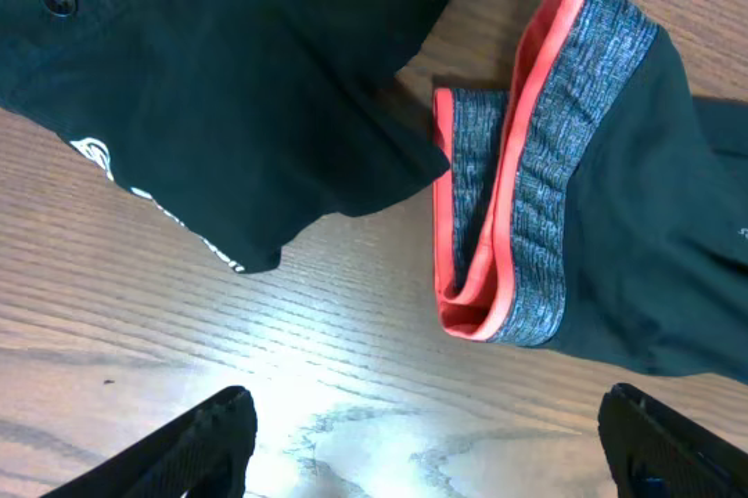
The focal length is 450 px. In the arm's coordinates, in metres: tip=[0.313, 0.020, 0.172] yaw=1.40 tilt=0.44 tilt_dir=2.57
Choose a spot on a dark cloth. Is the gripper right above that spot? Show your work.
Dark cloth: pixel (207, 94)
Where the gripper would land: (373, 288)
Error right in the picture ≈ -0.075 m
Error up in the picture ≈ 0.095 m
Picture right, in the arm's axes = (cos(yaw), sin(yaw)) = (cos(1.40), sin(1.40)) = (0.170, 0.985)
Picture up, in the arm's axes = (-sin(yaw), cos(yaw)) = (-0.985, 0.170)
Move = error right × picture right + error up × picture up = -0.075 × (0.170, 0.985) + 0.095 × (-0.985, 0.170) = (-0.106, -0.058) m
Target = tip + move = (0.313, 0.020) + (-0.106, -0.058) = (0.207, -0.038) m
Length of the move = √((-0.106)² + (-0.058)²) = 0.121 m
Lined up (within 0.02 m)? 0.121 ≥ 0.02, so no
